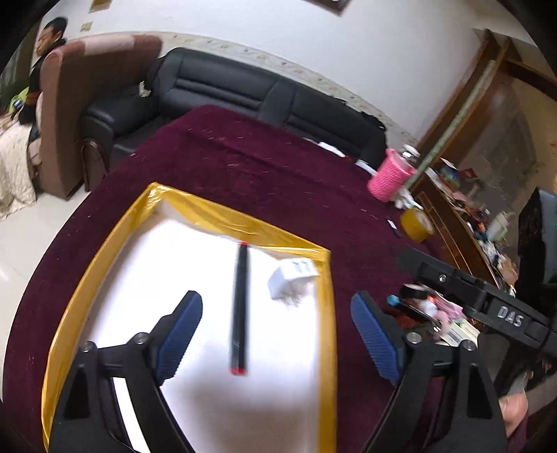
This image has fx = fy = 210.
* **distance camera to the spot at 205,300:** 19.4 centimeters
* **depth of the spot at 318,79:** 129.4 centimeters
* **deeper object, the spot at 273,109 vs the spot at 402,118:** the spot at 402,118
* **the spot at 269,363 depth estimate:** 17.8 centimeters
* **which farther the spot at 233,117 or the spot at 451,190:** the spot at 451,190
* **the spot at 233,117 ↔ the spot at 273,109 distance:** 85.4 centimeters
